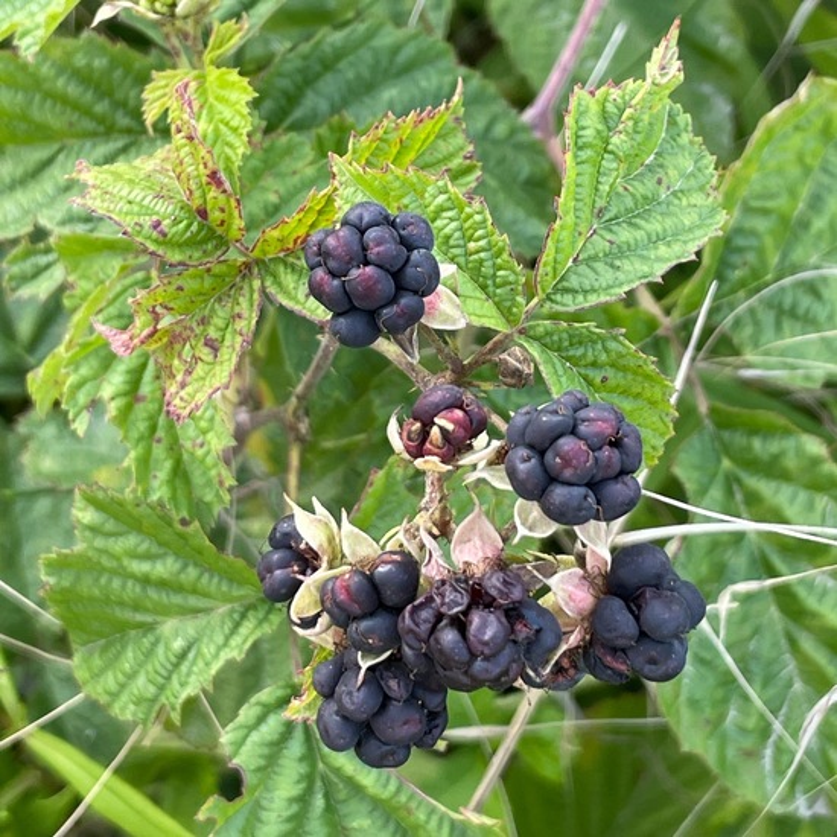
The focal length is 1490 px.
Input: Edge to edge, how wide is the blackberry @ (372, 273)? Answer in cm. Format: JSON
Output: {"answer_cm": 1.6}
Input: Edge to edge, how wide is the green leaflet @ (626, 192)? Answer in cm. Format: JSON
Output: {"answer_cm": 2.2}
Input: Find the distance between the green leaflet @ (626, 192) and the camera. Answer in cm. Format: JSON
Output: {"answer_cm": 20.3}
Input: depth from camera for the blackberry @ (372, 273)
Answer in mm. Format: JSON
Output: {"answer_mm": 166}
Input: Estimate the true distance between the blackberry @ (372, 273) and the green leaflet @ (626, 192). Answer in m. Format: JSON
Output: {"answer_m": 0.052}
